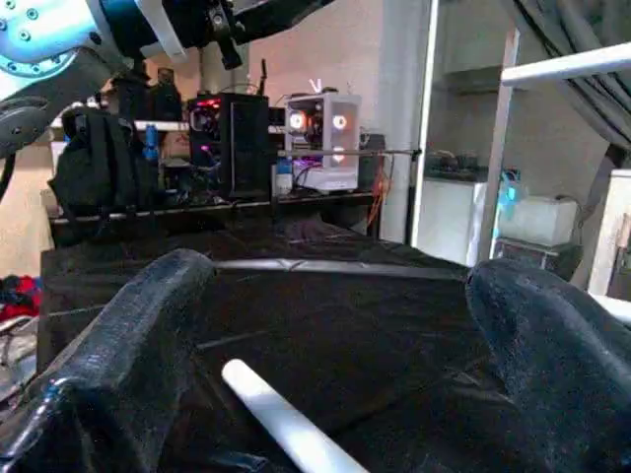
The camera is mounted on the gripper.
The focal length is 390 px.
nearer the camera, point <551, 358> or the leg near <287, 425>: point <551, 358>
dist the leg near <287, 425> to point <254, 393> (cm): 5.0
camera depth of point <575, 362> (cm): 6.6
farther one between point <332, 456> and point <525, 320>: point <332, 456>
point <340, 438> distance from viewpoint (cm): 31.3
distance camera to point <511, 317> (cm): 8.1
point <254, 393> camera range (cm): 33.1
